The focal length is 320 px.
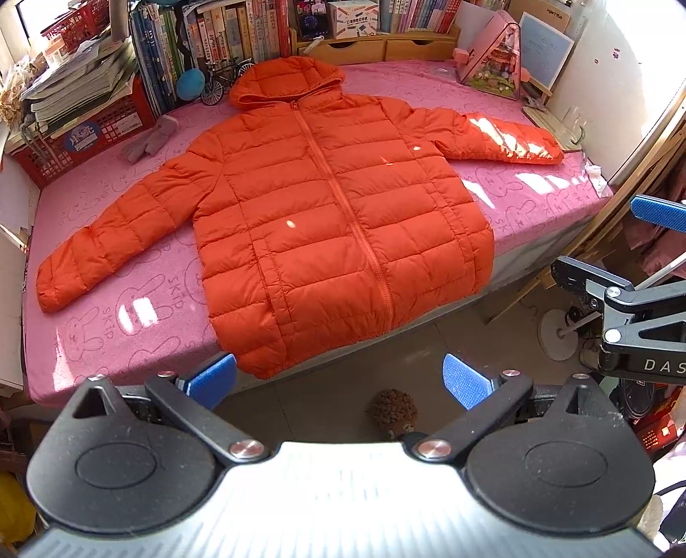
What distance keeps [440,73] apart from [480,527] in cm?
95.7

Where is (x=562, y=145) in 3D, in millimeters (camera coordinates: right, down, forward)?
(575, -344, 636)

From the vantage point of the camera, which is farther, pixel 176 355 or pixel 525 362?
pixel 525 362

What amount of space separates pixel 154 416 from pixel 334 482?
0.218 feet

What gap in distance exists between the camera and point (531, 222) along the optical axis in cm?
52.0

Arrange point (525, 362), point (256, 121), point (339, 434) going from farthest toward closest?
point (525, 362) > point (339, 434) > point (256, 121)

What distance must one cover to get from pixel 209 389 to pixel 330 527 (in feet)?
0.286

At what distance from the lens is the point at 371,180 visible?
497 mm

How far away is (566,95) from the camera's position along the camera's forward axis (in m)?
0.627

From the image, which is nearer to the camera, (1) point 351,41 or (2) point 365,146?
(2) point 365,146

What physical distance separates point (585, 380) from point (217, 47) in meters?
0.831

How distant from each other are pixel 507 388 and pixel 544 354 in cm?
126.5

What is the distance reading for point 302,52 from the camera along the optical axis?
63.0cm

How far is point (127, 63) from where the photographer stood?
47.1 cm

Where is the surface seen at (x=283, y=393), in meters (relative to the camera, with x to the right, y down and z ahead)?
(-0.192, 0.377, 0.979)

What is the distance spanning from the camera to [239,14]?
1.692 ft

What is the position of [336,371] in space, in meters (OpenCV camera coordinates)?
(-0.019, 0.305, 1.017)

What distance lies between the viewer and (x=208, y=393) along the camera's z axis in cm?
11.0

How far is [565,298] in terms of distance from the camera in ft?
3.825

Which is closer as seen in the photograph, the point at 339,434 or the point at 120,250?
the point at 120,250

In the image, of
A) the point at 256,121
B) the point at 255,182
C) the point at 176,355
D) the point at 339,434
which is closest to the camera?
the point at 176,355

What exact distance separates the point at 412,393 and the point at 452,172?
74.1cm

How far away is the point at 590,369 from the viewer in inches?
39.43
